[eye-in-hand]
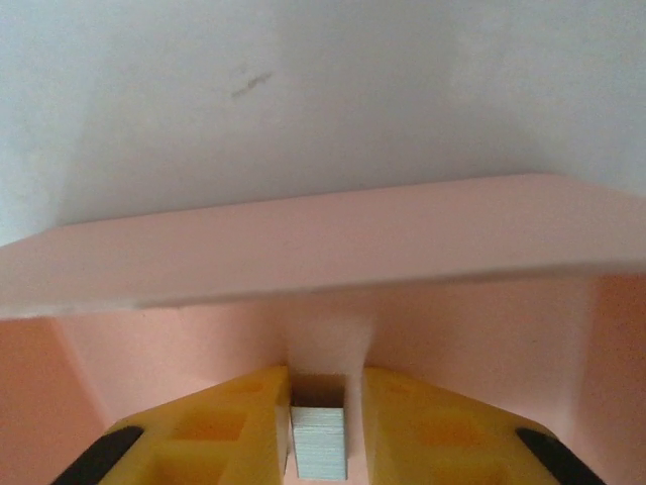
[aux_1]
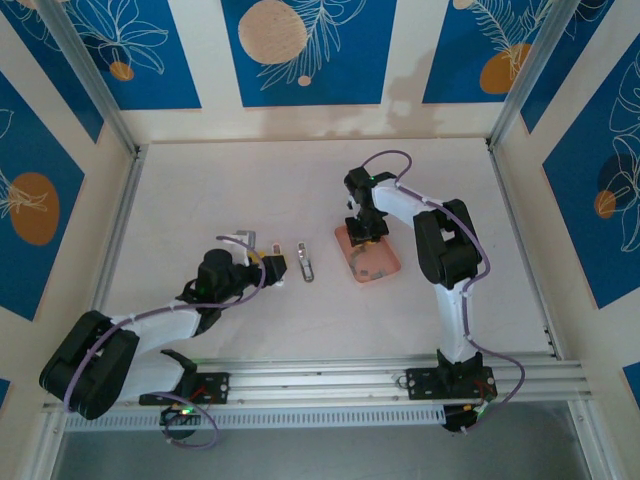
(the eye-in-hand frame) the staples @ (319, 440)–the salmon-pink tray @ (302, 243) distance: 6.2 cm
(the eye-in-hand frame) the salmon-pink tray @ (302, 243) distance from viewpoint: 5.1 cm
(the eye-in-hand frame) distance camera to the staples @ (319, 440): 9.2 cm
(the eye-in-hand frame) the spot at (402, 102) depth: 6.6 cm
